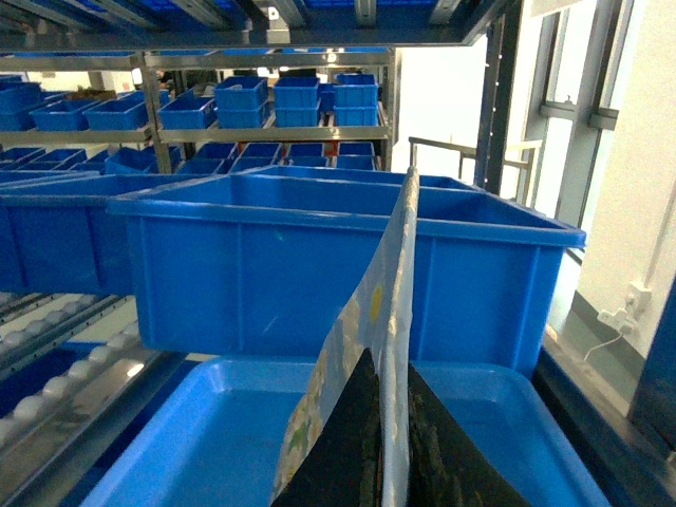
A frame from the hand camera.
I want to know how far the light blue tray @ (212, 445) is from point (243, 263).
0.167 m
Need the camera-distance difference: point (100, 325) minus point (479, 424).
0.370 m
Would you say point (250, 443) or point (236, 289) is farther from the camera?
point (236, 289)
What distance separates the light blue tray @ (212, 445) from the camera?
0.359 m
